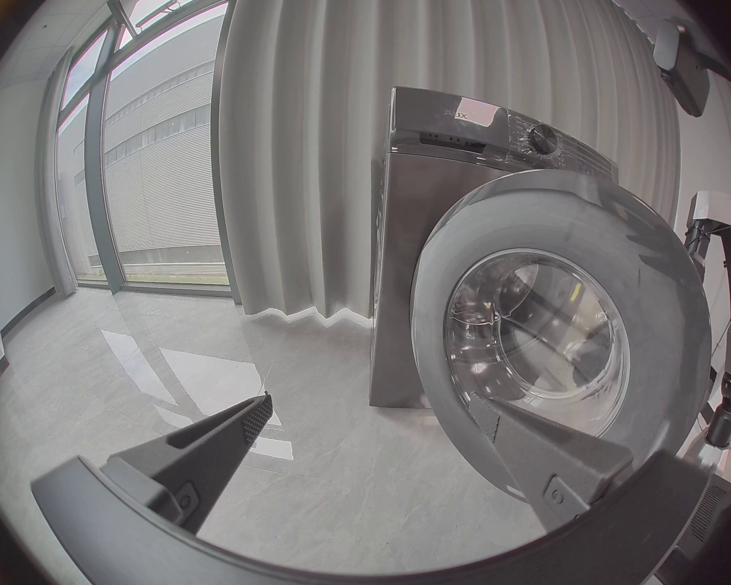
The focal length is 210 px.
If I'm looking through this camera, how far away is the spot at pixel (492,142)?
About 11 inches.
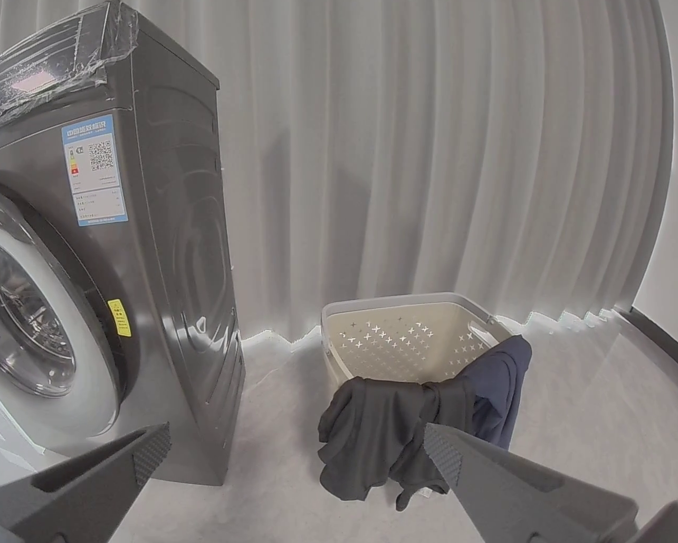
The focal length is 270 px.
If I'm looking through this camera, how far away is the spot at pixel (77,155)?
About 7 inches.
